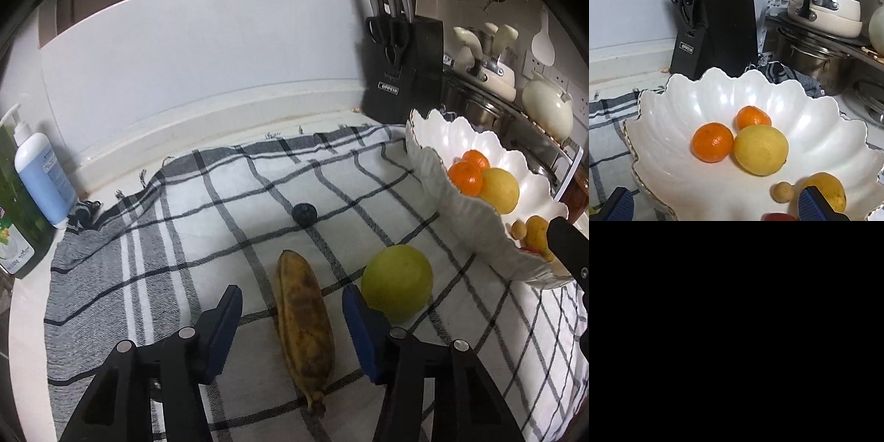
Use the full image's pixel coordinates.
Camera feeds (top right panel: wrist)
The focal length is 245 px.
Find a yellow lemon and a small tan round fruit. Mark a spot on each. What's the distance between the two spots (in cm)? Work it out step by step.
Yellow lemon: pixel (761, 151), depth ≈ 24.6 cm
Small tan round fruit: pixel (782, 191), depth ≈ 23.6 cm
Offset across the image ≈ 4.6 cm
Depth offset = 24.6 − 23.6 = 1.0 cm
Straight-line distance = √(offset across the image² + depth offset²) = √(4.6² + 1.0²) = 4.7 cm
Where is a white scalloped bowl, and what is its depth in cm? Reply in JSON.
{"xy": [672, 135], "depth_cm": 29.1}
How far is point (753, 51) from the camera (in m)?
0.466
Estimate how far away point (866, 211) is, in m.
0.179
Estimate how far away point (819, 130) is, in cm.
32.3
